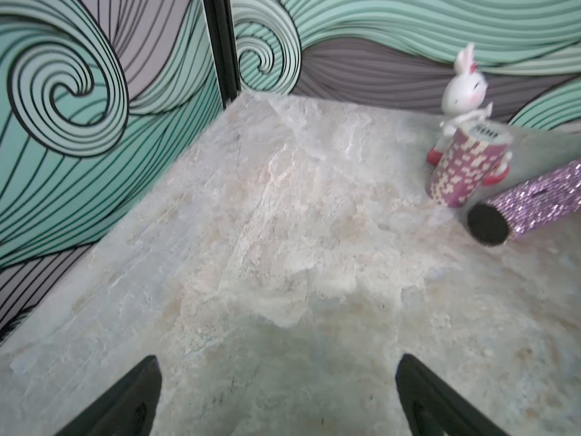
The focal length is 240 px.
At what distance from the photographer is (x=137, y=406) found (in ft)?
0.241

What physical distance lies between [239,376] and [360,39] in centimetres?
41.1

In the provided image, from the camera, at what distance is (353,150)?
31.5 cm

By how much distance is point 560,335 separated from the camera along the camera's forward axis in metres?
0.176

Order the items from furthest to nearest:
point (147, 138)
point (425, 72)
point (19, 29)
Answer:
point (425, 72) > point (147, 138) > point (19, 29)

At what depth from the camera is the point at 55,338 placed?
169 mm

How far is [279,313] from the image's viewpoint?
18.4 cm

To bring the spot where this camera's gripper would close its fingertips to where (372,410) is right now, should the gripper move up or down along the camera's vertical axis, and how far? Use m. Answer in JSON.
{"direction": "down", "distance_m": 0.055}

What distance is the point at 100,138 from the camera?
0.801ft

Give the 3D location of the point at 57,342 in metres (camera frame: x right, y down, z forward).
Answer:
(-0.170, 0.085, 0.167)

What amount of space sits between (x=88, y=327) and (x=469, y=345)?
0.274 meters

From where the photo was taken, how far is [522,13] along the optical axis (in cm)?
30.2

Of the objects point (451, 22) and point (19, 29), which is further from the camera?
point (451, 22)

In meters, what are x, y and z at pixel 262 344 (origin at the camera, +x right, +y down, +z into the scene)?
(-0.020, 0.082, 0.167)

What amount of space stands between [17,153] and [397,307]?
1.046 ft

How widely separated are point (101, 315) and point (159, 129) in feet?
0.728

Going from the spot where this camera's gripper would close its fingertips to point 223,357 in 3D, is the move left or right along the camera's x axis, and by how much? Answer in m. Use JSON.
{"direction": "left", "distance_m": 0.041}

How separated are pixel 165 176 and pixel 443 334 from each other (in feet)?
0.993

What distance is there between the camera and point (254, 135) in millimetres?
347

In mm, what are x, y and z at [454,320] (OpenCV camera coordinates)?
(119, 70, 182)

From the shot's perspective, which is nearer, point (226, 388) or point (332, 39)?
point (226, 388)

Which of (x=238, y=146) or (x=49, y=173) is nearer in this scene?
(x=49, y=173)

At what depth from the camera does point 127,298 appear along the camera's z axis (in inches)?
7.42

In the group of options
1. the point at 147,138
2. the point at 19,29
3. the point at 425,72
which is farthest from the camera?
the point at 425,72

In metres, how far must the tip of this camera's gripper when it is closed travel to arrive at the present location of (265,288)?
0.104

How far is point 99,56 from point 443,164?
34.4 centimetres

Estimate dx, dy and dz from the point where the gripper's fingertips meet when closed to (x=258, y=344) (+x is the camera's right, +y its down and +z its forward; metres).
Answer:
(-0.018, 0.030, 0.073)
